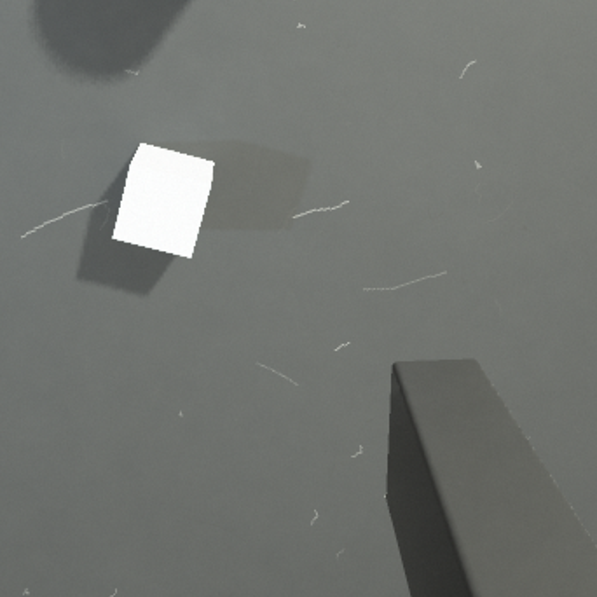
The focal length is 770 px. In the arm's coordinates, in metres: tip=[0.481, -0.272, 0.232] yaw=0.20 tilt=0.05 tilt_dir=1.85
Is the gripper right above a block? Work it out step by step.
Block: pixel (164, 199)
Going straight down, the gripper lands at: (164, 104)
Gap right in the picture ~ 0.001 m
Gap up in the picture ~ -0.026 m
Picture right, in the arm's axes = (cos(yaw), sin(yaw)) = (cos(0.20), sin(0.20)) = (0.980, 0.199)
Picture up, in the arm's axes = (-sin(yaw), cos(yaw)) = (-0.199, 0.980)
Move = gap right * picture right + gap up * picture up = 0.001 * (0.980, 0.199) + (-0.026) * (-0.199, 0.980) = (0.006, -0.025) m
Goal = tip + move = (0.481, -0.272) + (0.006, -0.025) = (0.487, -0.297) m
Length of the move = sqrt(0.006**2 + (-0.025)**2) = 0.026 m
Lined up (within 0.02 m)? 0.026 >= 0.02, so no
